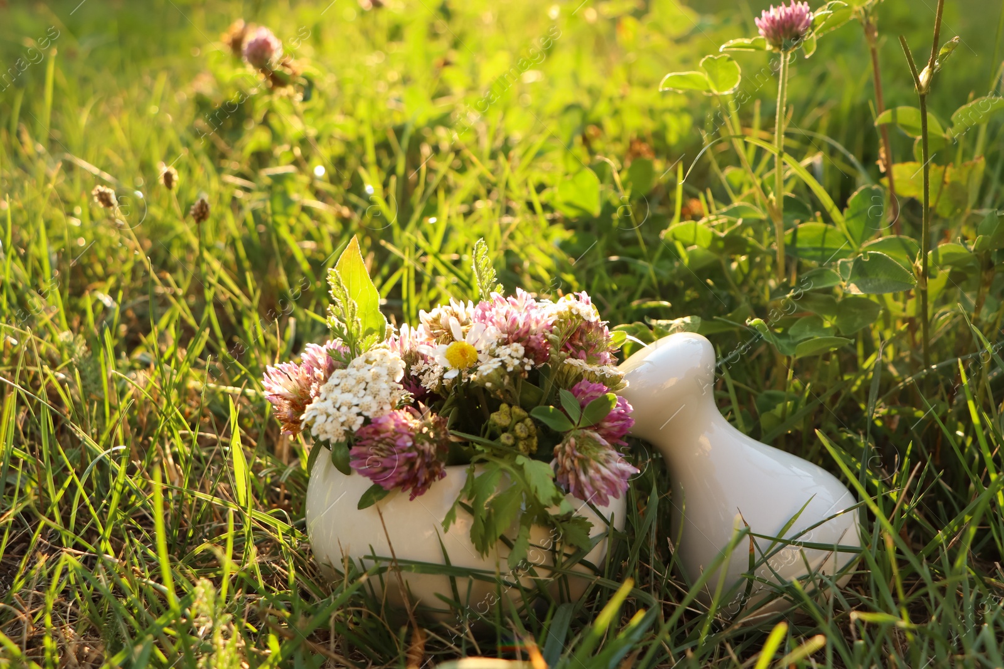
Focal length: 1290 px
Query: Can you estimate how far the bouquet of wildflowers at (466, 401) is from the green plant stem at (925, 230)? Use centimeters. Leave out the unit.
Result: 16.8
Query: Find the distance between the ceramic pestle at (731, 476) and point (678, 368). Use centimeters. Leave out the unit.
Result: 4.1
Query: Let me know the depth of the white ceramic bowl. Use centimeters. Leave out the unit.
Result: 39.5
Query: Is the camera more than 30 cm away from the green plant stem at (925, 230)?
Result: Yes
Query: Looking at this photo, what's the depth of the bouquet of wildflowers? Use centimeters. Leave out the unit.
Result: 41.8
